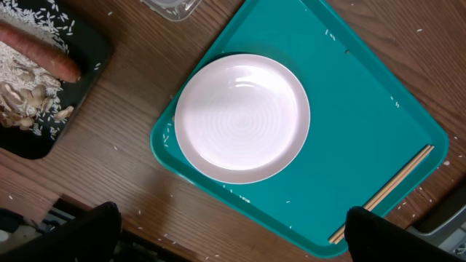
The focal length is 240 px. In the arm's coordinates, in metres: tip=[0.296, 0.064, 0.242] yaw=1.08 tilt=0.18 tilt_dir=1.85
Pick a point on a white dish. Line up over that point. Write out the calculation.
White dish: pixel (243, 113)
Spot straight below the gripper: (210, 98)
Offset right in the picture ≈ 0.045 m
Offset up in the picture ≈ -0.021 m
Picture right, in the arm's axes = (cos(yaw), sin(yaw)) = (cos(1.08), sin(1.08)) = (0.471, 0.882)
Picture up, in the arm's axes = (-sin(yaw), cos(yaw)) = (-0.882, 0.471)
Move = offset right * picture right + offset up * picture up = 0.045 * (0.471, 0.882) + (-0.021) * (-0.882, 0.471) = (0.040, 0.030) m
Goal = tip + move = (0.296, 0.064) + (0.040, 0.030) = (0.336, 0.094) m
Length of the move = sqrt(0.040^2 + 0.030^2) = 0.050 m
Lined up already (within 0.02 m)? 0.050 >= 0.02, so no
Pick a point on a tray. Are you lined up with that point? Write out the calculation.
Tray: pixel (373, 126)
Spot straight below the gripper: (210, 98)
Offset right in the picture ≈ 0.254 m
Offset up in the picture ≈ -0.047 m
Picture right, in the arm's axes = (cos(yaw), sin(yaw)) = (cos(1.08), sin(1.08)) = (0.471, 0.882)
Picture up, in the arm's axes = (-sin(yaw), cos(yaw)) = (-0.882, 0.471)
Move = offset right * picture right + offset up * picture up = 0.254 * (0.471, 0.882) + (-0.047) * (-0.882, 0.471) = (0.161, 0.202) m
Goal = tip + move = (0.296, 0.064) + (0.161, 0.202) = (0.457, 0.266) m
Length of the move = sqrt(0.161^2 + 0.202^2) = 0.258 m
Lined up (within 0.02 m)? 0.258 >= 0.02, so no
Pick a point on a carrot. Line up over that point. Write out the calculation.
Carrot: pixel (51, 59)
Spot straight below the gripper: (210, 98)
Offset right in the picture ≈ -0.176 m
Offset up in the picture ≈ 0.052 m
Picture right, in the arm's axes = (cos(yaw), sin(yaw)) = (cos(1.08), sin(1.08)) = (0.471, 0.882)
Picture up, in the arm's axes = (-sin(yaw), cos(yaw)) = (-0.882, 0.471)
Move = offset right * picture right + offset up * picture up = -0.176 * (0.471, 0.882) + 0.052 * (-0.882, 0.471) = (-0.129, -0.131) m
Goal = tip + move = (0.296, 0.064) + (-0.129, -0.131) = (0.167, -0.067) m
Length of the move = sqrt((-0.129)^2 + (-0.131)^2) = 0.184 m
Lined up already (within 0.02 m)? 0.184 >= 0.02, so no
